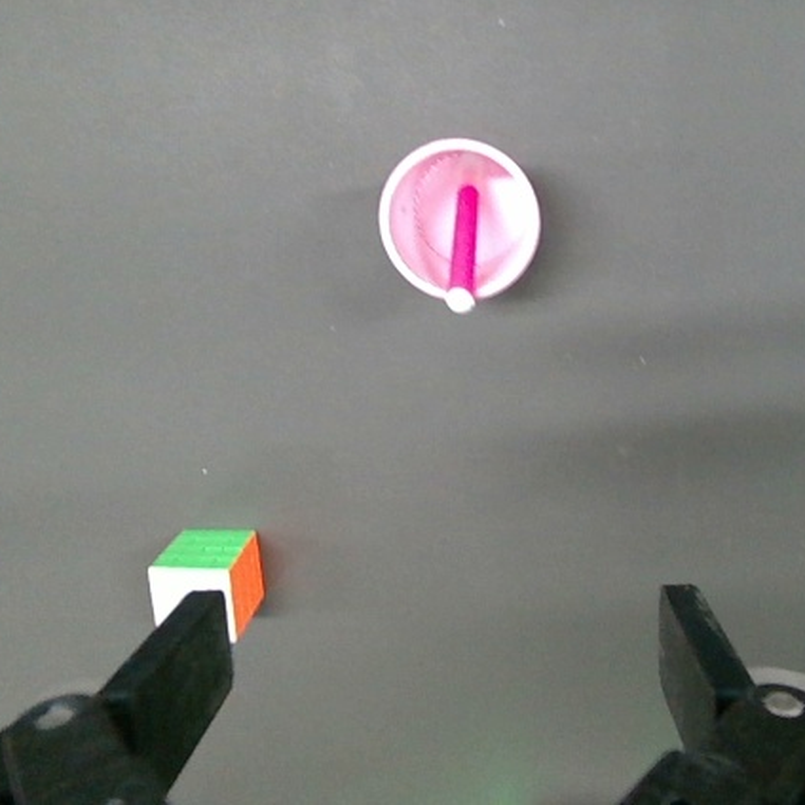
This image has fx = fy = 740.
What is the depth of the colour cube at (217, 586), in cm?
56.0
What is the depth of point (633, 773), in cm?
62.9
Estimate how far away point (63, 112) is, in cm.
50.5
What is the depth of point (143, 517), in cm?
58.5
